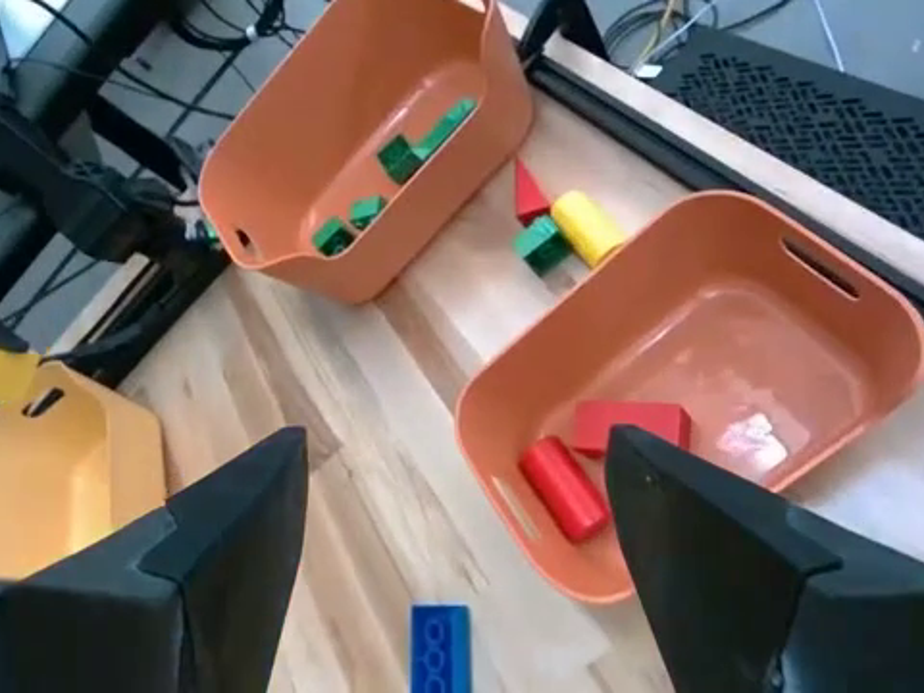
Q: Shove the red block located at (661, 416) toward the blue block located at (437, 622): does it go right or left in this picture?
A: Left
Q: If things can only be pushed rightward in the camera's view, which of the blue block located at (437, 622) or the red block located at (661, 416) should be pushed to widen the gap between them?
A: The red block
